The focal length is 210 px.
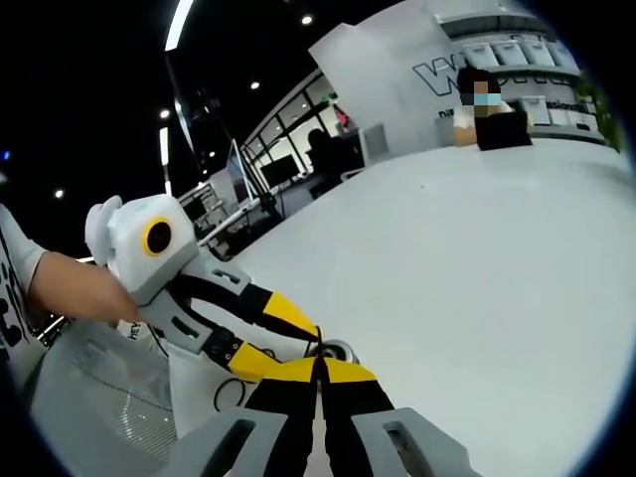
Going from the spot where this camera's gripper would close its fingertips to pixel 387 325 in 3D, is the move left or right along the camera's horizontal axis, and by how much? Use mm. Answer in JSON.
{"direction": "right", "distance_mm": 53}

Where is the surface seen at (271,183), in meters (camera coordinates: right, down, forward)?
(-0.581, -0.866, 2.411)

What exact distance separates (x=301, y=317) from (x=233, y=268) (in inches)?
2.81

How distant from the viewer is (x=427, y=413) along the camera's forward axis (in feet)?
0.280

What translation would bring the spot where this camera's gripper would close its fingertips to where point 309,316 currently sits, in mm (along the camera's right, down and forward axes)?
(-15, 6, 98)

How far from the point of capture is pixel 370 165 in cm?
159.1

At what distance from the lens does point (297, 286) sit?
293 mm

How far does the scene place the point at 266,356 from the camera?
0.409 ft

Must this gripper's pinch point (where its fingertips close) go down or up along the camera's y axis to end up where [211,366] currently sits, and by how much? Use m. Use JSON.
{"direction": "down", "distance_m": 0.077}

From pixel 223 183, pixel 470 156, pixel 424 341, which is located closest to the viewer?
pixel 424 341

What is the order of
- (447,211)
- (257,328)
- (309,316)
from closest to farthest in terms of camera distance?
(309,316) → (257,328) → (447,211)

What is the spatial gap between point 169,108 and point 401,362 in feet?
9.710

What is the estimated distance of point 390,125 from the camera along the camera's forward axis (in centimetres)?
196.8

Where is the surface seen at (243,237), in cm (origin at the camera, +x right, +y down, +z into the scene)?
(-122.9, -28.6, 326.4)

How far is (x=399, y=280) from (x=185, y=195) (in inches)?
198.23

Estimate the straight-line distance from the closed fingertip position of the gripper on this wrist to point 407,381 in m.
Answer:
0.060

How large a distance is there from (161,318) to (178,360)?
21.5 centimetres

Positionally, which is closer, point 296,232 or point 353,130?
point 296,232

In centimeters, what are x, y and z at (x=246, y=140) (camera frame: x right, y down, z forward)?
(-158.2, -248.5, 391.2)

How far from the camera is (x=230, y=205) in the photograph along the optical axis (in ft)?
13.955

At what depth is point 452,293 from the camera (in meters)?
0.156

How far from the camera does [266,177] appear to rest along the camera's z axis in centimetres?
236.3

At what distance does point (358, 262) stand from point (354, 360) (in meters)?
0.157

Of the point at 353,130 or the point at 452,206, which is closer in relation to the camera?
the point at 452,206

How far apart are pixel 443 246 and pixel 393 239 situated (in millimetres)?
82

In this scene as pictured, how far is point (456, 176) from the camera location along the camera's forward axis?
1.274 ft

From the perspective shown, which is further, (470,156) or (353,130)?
(353,130)
